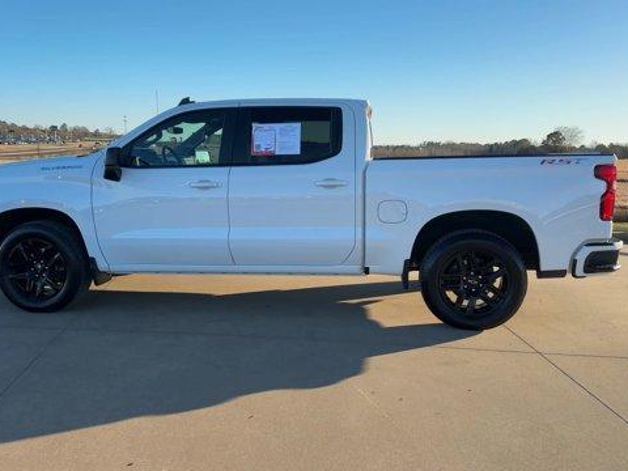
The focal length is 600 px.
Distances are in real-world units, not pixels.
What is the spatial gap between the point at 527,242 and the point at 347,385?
8.01ft

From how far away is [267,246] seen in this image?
5.38 meters

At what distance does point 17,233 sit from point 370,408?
378 cm

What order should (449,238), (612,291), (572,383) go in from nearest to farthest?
(572,383) < (449,238) < (612,291)

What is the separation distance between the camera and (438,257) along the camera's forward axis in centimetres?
514

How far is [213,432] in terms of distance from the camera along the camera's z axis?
11.1ft

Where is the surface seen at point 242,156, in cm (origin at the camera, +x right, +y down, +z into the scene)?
(-65, -72, 546)

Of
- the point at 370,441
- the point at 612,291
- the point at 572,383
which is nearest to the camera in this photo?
the point at 370,441

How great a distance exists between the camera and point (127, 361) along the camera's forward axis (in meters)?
4.45

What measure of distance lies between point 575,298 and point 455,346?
87.4 inches

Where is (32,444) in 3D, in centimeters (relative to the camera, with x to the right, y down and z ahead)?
(-152, 112, 324)

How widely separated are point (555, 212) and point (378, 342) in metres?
1.84

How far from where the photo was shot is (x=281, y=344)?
16.0 ft

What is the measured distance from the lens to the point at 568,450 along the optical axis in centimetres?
325

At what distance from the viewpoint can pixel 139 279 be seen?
7.11 metres

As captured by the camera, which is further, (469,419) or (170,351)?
(170,351)

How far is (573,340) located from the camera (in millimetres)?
5075

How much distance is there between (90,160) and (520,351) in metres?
4.13

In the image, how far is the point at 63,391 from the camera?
390 cm

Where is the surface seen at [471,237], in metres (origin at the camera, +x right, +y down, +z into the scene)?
(1.35, 0.02, 5.18)

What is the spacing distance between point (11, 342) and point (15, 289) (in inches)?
39.3

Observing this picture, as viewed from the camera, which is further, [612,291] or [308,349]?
[612,291]

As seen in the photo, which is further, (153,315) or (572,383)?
(153,315)
